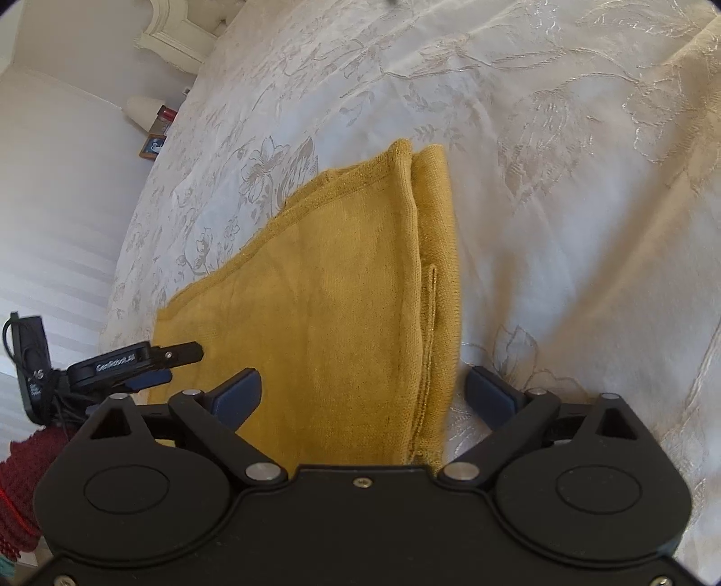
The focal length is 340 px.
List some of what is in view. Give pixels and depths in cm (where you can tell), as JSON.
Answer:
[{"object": "bedspread", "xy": [563, 180], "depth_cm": 12.0}, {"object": "dark red knitted sleeve", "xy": [23, 487]}, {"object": "white wall", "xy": [59, 203]}]

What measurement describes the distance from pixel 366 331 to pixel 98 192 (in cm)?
198.2

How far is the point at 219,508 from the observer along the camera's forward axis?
43 mm

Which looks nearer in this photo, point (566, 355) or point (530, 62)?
point (566, 355)

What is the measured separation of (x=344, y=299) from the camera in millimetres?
179

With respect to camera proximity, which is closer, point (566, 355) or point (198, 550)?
point (198, 550)

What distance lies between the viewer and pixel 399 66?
0.684 feet

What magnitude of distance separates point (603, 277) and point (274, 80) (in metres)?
0.50

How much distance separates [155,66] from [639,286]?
2.17 m

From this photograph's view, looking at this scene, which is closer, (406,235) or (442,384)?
(442,384)

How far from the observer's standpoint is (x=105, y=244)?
135.6 cm

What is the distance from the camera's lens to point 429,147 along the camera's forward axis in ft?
0.55

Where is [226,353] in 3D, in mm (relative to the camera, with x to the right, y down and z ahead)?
(-113, 48, 254)

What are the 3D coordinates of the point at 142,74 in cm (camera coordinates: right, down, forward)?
(-129.9, -128.6, 129.3)

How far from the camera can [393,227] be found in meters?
0.17

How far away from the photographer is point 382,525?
44 millimetres

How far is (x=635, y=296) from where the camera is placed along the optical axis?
0.09 metres

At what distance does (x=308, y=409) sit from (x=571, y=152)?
184mm
